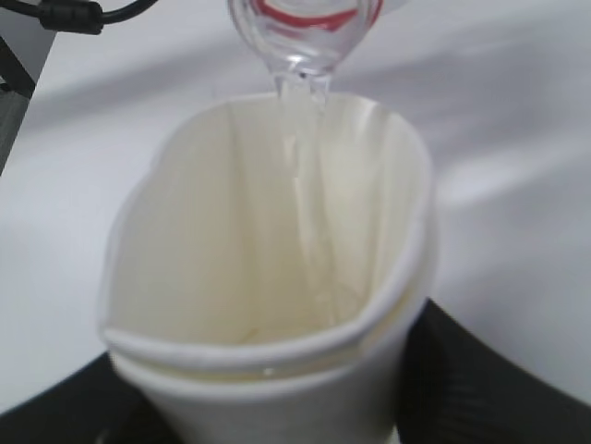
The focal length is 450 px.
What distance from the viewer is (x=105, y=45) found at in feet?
1.703

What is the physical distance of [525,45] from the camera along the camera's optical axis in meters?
0.330

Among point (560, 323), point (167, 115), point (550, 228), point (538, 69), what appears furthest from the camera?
point (167, 115)

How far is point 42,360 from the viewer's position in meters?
0.240

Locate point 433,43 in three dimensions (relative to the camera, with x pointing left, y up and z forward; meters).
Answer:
(-0.107, 0.127, 0.360)

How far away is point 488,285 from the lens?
0.210 m

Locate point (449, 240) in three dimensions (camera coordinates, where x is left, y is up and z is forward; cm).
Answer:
(-7.7, -1.8, 23.1)

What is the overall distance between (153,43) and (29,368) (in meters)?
0.361

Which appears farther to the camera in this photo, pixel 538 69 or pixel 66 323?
pixel 538 69

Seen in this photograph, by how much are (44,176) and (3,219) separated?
46 mm

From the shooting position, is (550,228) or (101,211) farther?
(101,211)

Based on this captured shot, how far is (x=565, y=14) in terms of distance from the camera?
346 mm

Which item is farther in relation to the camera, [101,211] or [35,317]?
[101,211]

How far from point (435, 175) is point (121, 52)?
15.23 inches

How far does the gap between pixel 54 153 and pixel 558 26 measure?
40.7 centimetres

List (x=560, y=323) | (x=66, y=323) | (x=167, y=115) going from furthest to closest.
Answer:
(x=167, y=115) > (x=66, y=323) > (x=560, y=323)

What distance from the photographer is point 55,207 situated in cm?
32.9

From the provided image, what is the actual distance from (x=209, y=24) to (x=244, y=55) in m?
0.099

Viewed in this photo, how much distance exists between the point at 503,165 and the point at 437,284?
0.290ft

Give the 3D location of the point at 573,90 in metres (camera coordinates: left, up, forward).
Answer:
(-0.173, 0.072, 0.286)

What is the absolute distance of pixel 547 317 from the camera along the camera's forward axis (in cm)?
19.4

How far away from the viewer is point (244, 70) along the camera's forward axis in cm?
40.3

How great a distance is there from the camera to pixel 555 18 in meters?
0.345
